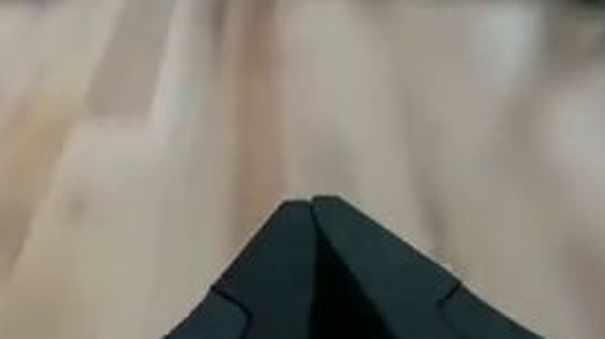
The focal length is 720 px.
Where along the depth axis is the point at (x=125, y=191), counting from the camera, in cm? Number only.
39.6
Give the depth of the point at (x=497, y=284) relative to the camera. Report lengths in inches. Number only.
15.1
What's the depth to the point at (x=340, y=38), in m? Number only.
0.588
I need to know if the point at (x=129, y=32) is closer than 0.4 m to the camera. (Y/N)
N
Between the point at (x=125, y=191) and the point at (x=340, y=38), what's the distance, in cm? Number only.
26.1
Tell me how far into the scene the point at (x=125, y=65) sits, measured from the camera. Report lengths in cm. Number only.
50.7
